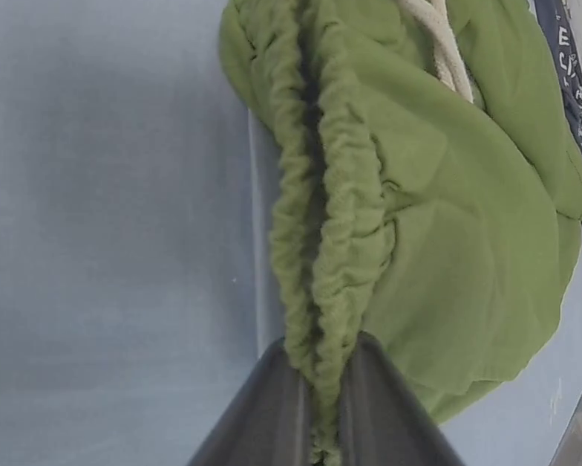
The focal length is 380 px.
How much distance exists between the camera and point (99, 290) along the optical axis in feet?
0.285

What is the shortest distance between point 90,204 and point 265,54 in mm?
57

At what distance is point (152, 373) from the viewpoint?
0.094 metres

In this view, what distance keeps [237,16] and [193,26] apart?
0.013 meters

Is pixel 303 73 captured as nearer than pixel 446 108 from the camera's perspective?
Yes

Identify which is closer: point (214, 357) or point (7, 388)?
point (7, 388)

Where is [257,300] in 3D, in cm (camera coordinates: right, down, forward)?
(-1.0, 2.0, 11.5)

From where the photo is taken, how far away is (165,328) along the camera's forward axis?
0.318 ft

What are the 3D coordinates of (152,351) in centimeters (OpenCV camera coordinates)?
(-3.4, 3.0, 9.4)

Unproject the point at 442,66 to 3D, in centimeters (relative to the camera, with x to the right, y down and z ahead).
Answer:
(5.8, -6.2, 13.1)

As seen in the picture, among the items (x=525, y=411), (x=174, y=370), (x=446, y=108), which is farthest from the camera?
(x=525, y=411)

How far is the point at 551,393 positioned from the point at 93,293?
0.400 metres

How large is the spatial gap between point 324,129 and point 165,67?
4.8 centimetres

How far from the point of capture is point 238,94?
11.0cm

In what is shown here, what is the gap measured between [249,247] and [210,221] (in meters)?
0.015

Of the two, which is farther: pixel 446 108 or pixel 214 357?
pixel 446 108

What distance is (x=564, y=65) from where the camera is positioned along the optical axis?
52.8 cm

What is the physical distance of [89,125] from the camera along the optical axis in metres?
0.084

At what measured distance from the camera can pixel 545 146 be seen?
0.643 feet

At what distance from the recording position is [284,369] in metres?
0.086

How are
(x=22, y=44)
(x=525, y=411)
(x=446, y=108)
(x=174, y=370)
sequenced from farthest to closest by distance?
(x=525, y=411) → (x=446, y=108) → (x=174, y=370) → (x=22, y=44)

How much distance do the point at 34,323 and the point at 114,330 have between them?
0.061ft

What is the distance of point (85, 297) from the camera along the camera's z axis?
3.34 inches
